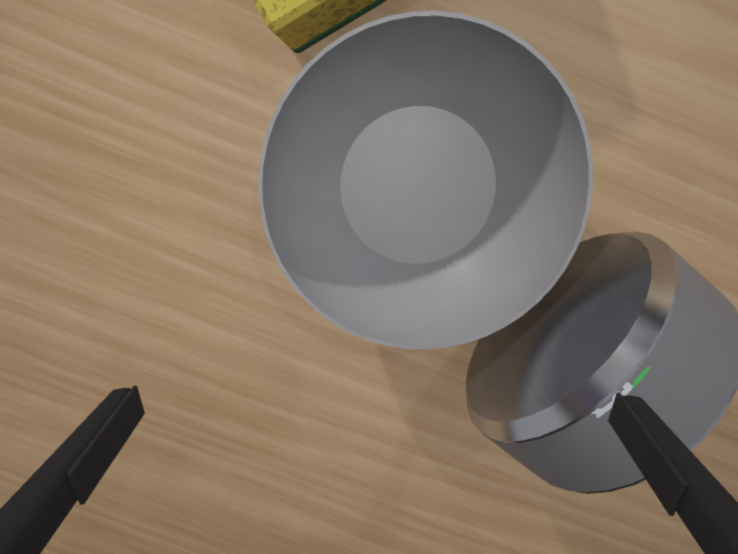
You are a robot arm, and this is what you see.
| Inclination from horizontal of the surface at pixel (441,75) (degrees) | 53 |
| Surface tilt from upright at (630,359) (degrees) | 43 |
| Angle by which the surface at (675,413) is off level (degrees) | 8 |
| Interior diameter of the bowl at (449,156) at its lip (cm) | 10.5 |
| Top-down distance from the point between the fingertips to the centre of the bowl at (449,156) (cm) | 4.1 |
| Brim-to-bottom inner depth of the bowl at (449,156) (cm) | 3.8 |
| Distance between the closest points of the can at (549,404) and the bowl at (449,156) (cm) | 0.6 |
